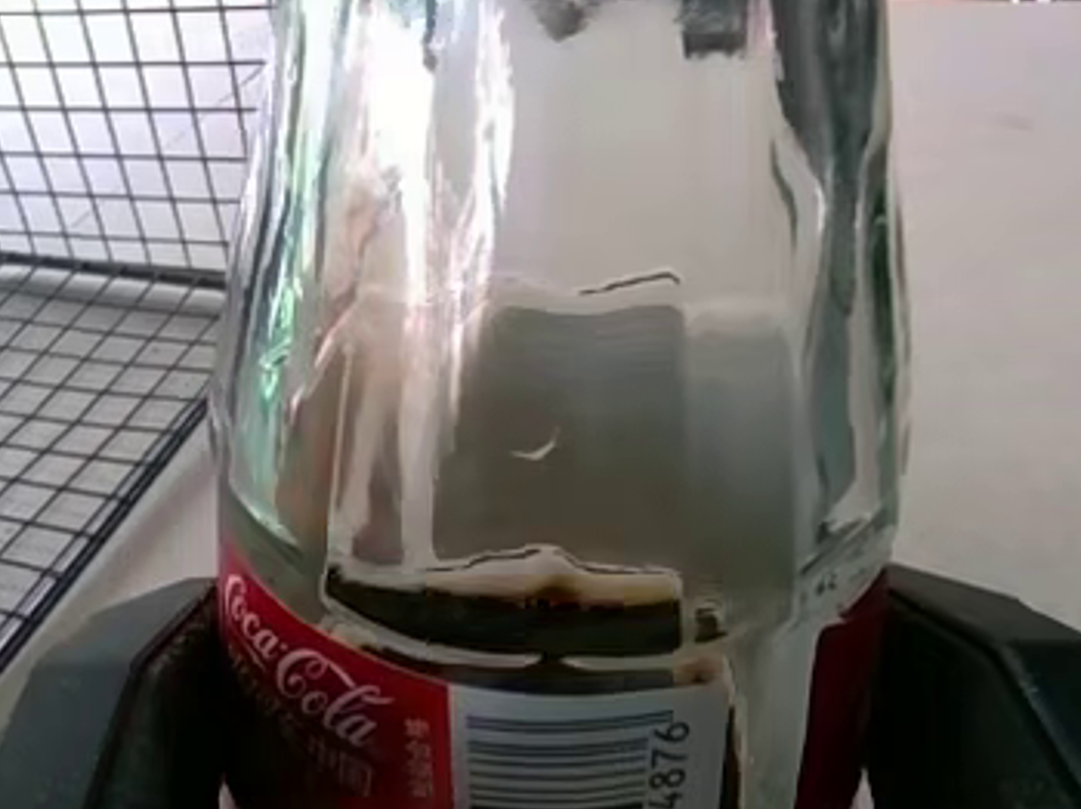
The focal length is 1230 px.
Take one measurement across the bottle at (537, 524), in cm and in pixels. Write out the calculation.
Real size ≈ 4.3 cm
Opposite edges: (223, 524), (894, 524)
Apparent size = 894 − 223 = 671 px
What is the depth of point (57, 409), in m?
0.29
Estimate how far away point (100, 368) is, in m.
0.30
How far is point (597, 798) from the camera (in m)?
0.07
